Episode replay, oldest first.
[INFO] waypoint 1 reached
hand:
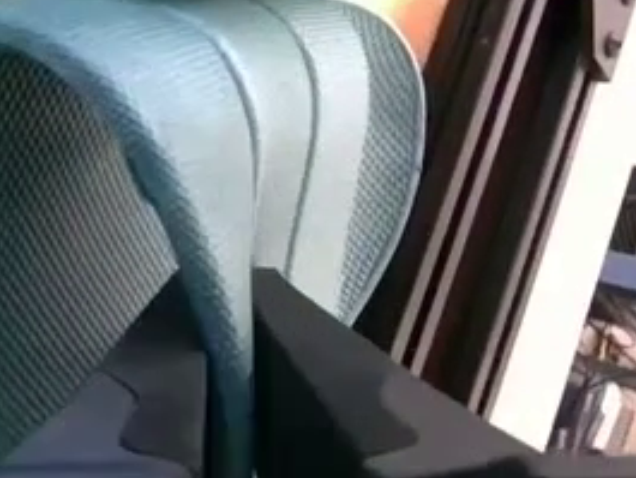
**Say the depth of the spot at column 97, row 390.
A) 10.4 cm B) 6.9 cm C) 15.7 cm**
B)

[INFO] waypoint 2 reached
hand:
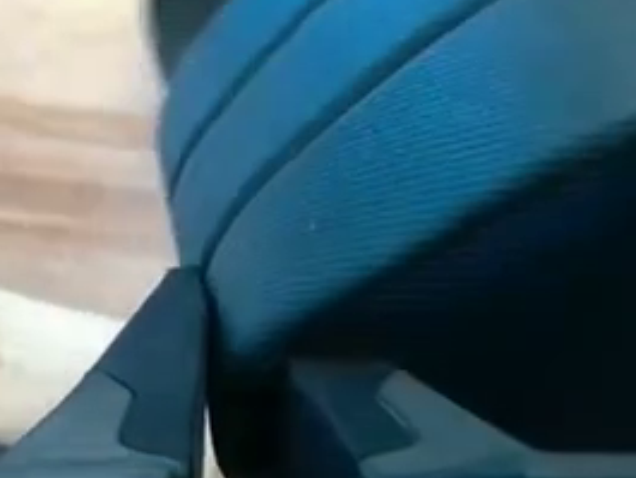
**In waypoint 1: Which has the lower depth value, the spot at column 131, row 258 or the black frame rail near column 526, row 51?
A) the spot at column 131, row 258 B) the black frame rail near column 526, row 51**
A)

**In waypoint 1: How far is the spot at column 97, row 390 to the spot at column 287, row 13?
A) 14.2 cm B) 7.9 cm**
B)

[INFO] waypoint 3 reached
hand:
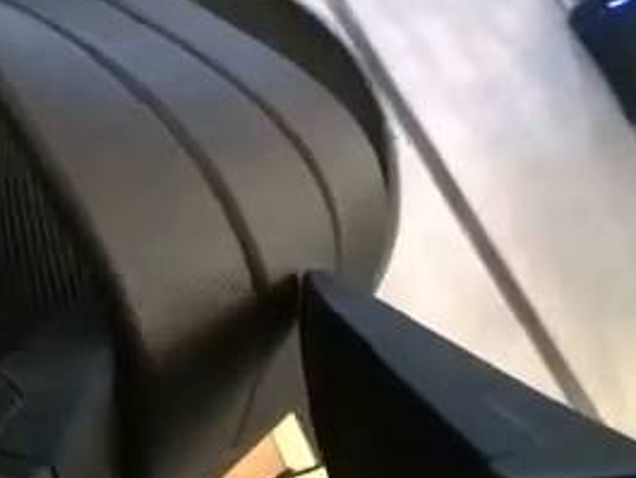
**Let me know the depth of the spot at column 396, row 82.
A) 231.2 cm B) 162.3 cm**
A)

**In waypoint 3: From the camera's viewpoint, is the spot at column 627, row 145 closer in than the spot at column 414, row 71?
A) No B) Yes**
A)

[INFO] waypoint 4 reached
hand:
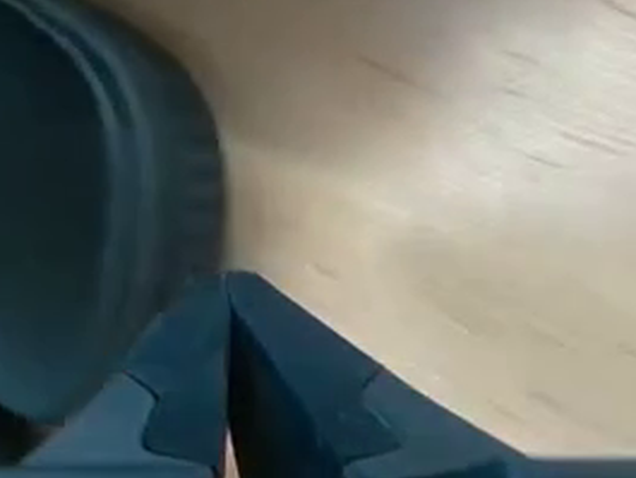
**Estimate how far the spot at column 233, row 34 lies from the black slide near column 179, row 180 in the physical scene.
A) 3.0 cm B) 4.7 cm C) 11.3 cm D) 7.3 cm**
A)

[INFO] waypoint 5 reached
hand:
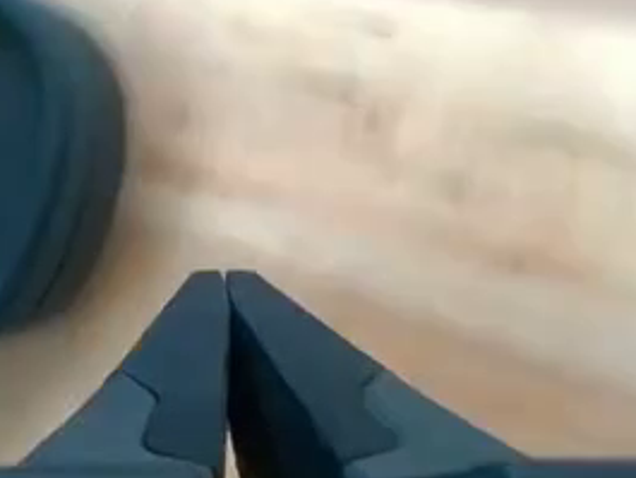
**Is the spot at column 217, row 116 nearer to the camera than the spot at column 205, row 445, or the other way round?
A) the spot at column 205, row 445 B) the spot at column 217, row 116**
A)

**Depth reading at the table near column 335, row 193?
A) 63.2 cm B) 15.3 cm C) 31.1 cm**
B)

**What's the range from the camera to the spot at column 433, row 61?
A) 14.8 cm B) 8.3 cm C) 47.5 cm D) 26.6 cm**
A)

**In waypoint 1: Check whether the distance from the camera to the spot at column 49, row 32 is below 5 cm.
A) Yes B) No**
B)

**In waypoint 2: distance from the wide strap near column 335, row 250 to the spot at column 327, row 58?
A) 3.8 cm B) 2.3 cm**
B)

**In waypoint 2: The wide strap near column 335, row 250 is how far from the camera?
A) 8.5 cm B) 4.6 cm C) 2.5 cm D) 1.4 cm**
A)

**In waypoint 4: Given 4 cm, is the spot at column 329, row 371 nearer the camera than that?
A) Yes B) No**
B)

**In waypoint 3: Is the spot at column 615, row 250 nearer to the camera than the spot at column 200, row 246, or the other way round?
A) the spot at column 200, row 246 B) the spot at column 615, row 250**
A)

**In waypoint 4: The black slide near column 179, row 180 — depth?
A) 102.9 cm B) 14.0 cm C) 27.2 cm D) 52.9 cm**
B)

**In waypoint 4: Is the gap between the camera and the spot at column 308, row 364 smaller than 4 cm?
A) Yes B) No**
B)

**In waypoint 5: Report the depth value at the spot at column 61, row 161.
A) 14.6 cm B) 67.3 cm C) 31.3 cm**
A)

